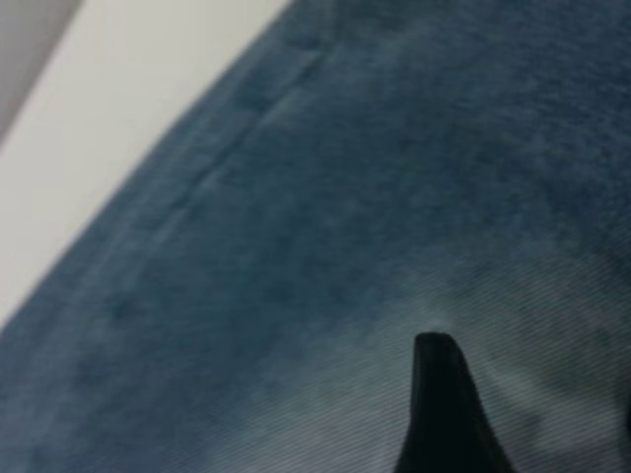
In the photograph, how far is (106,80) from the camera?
0.860 feet

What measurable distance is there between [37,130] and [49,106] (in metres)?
0.012

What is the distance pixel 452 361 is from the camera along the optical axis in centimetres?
11.1

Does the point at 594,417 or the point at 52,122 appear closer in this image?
the point at 594,417

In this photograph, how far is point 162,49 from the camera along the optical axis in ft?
0.835

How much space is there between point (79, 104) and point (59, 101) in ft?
0.038

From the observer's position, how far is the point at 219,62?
0.803 feet

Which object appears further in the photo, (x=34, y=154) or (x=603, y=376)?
(x=34, y=154)

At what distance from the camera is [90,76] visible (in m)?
0.266

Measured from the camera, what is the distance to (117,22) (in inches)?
10.47

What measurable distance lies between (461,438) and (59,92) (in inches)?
9.76

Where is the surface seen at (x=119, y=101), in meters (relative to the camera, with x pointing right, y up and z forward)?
(-0.085, 0.060, 0.258)

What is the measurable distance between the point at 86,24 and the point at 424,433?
0.254m

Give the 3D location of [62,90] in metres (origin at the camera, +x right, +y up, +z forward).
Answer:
(-0.115, 0.068, 0.270)

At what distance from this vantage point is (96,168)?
256 mm

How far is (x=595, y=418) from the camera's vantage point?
4.98 inches

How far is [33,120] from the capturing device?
27.3cm

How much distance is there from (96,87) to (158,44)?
34mm

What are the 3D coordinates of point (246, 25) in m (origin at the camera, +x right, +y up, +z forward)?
(-0.029, 0.087, 0.240)

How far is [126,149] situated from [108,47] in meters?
0.049

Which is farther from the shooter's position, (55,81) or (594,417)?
(55,81)
